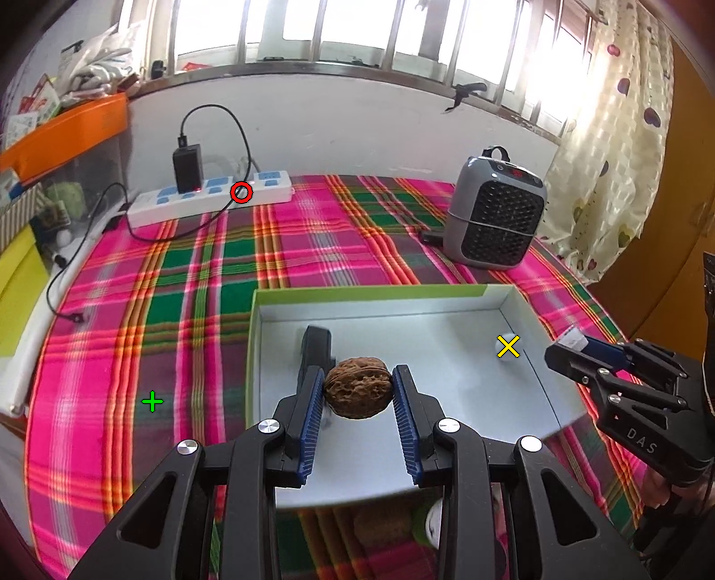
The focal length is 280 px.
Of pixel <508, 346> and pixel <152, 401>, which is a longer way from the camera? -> pixel <508, 346>
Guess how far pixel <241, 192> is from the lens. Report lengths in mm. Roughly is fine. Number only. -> 334
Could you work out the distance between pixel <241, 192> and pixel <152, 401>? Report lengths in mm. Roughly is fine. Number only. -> 290
